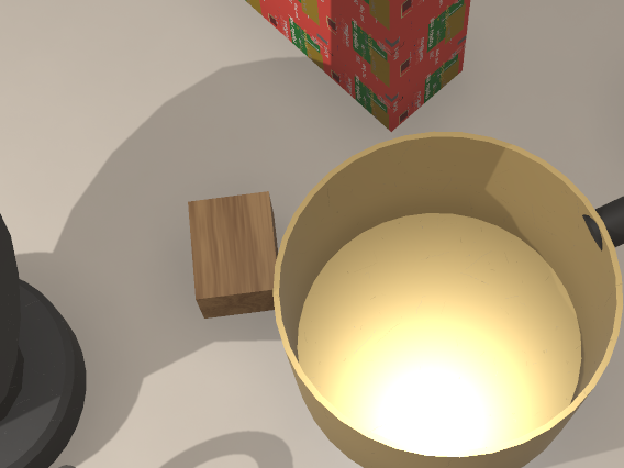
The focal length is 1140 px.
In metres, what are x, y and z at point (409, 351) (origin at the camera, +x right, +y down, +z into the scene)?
(0.055, 0.066, 0.643)

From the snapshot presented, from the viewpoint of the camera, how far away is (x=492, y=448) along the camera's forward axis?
528mm

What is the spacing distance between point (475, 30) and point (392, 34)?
0.141m

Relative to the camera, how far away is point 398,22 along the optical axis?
0.597 meters

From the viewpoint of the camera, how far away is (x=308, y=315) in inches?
25.78

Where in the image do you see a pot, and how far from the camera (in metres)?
(466, 297), 0.654 metres

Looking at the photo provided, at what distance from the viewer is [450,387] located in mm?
634

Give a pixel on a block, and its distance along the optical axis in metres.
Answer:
(233, 254), 0.641 metres

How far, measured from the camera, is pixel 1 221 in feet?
1.775

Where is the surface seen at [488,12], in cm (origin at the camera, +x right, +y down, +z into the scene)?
(11.2, -14.1, 73.2)

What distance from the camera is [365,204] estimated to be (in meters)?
0.642

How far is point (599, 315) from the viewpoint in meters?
0.592

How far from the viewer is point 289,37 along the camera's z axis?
729mm
